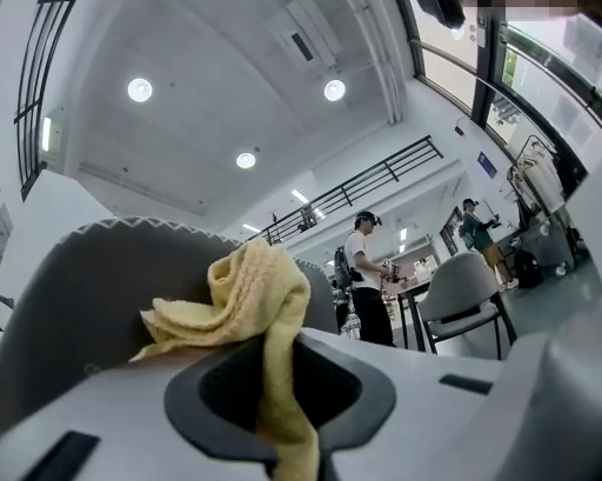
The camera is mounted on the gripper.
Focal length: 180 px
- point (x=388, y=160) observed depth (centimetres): 459.7
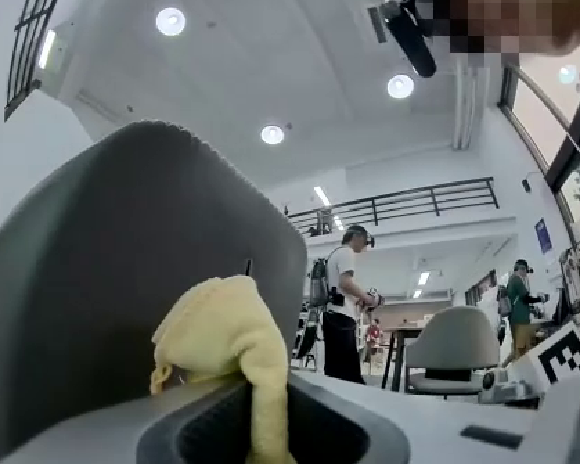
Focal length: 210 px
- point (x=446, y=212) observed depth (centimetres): 422.4
